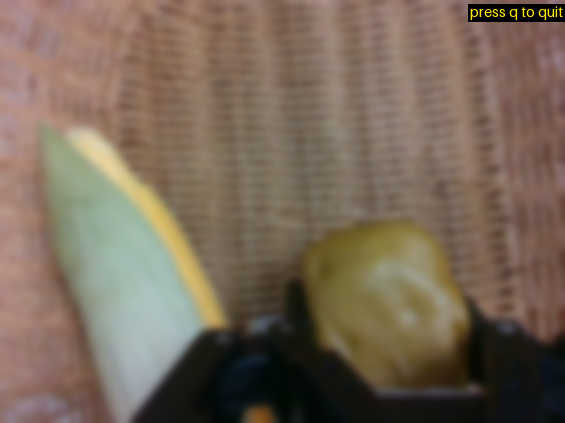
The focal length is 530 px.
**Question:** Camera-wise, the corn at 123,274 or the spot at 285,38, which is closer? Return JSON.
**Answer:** {"answer": "corn at 123,274"}

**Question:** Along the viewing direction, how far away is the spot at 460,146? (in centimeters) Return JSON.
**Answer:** {"answer_cm": 23.1}

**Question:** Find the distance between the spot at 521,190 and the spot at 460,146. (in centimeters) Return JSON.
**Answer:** {"answer_cm": 3.1}

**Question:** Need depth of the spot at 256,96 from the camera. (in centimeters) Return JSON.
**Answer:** {"answer_cm": 24.1}

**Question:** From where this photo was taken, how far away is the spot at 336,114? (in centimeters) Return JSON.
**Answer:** {"answer_cm": 23.7}

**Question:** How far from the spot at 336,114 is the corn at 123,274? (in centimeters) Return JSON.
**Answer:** {"answer_cm": 11.3}

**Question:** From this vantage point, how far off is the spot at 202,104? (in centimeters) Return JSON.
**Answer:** {"answer_cm": 24.3}

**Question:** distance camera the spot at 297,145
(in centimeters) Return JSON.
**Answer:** {"answer_cm": 23.7}

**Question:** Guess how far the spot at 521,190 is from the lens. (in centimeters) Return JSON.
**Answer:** {"answer_cm": 22.6}

